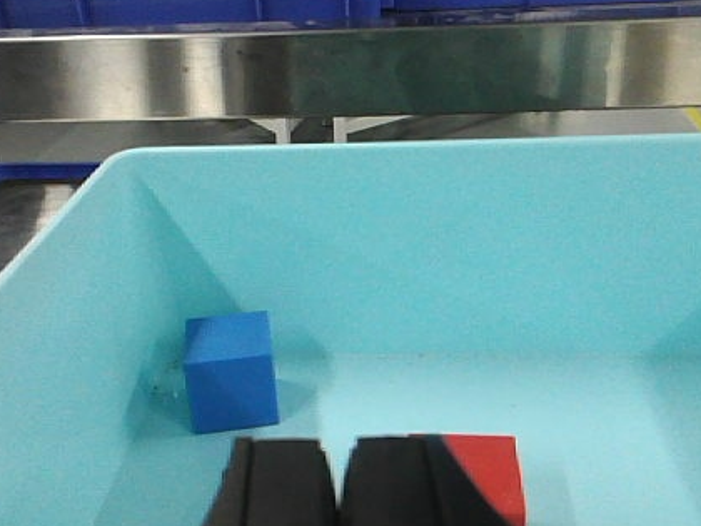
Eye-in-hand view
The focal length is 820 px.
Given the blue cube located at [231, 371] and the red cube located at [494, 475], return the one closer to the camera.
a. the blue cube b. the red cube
b
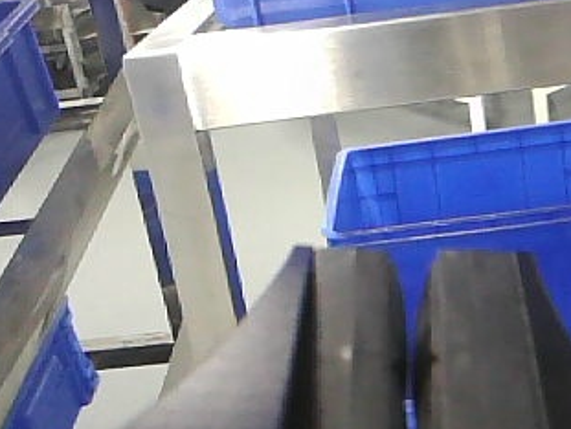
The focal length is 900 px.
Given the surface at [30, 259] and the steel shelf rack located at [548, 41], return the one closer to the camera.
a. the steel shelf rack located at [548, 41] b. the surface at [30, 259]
a
